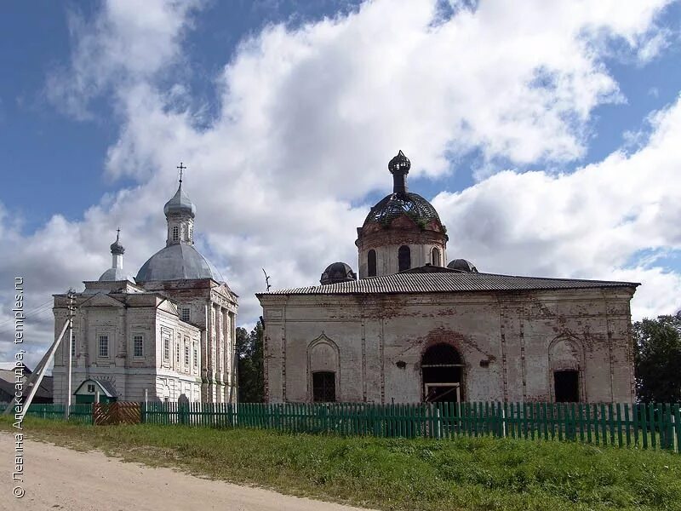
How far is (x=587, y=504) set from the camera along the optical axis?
395 inches

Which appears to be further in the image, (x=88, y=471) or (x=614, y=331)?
(x=614, y=331)

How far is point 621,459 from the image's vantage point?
12.1 m

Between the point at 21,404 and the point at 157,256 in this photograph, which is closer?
the point at 21,404

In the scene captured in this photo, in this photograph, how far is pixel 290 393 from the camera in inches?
827

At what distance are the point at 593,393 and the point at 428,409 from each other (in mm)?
7151

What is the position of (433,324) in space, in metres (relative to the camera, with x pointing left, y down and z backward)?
(-3.03, 2.23, -21.09)

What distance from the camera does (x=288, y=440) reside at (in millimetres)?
15039

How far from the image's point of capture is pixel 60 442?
16.0 meters

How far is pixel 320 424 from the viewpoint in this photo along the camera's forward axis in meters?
17.0

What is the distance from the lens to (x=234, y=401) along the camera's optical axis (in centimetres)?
5059

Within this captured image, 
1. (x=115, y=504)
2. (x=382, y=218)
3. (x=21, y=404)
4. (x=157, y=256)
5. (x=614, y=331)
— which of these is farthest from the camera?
(x=157, y=256)

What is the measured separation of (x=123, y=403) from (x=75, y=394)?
14727 millimetres

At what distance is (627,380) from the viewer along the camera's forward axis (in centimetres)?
2016

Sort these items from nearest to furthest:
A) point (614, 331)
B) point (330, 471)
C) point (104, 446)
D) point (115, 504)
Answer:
point (115, 504) < point (330, 471) < point (104, 446) < point (614, 331)

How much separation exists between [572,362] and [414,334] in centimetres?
502

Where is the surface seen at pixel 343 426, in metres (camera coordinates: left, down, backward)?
(-0.08, 4.38, -16.64)

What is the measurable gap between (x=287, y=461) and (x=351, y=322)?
9.02 meters

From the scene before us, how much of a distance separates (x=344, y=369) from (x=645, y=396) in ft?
93.0

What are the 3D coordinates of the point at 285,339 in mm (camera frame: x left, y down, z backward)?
(1801, 2751, -21297)

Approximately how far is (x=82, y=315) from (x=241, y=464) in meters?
27.9

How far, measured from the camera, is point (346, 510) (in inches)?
367

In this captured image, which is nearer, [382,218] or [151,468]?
[151,468]
